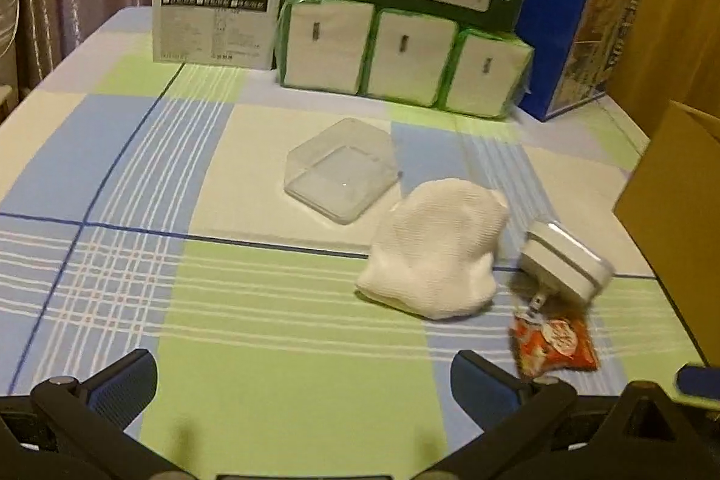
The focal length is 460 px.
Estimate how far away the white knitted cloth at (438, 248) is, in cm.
27.1
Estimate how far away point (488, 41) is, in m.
0.39
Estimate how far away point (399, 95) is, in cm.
43.9
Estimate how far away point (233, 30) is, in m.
0.42
